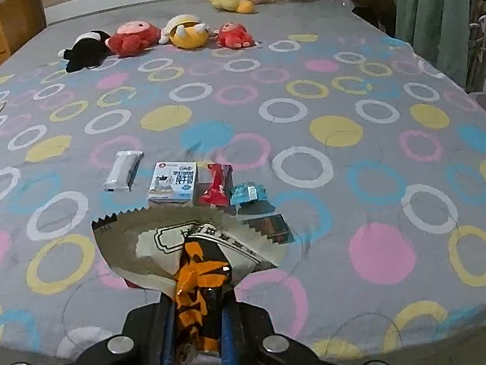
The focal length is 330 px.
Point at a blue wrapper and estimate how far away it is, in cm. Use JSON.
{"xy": [248, 195], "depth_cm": 45.9}
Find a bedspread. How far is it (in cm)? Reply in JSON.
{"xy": [306, 179], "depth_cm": 51.1}
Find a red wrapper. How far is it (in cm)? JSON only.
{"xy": [216, 184], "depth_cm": 47.5}
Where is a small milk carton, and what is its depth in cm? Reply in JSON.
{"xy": [173, 181], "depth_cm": 47.7}
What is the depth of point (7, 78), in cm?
115.6
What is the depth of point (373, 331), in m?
0.33
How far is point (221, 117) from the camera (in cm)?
67.3
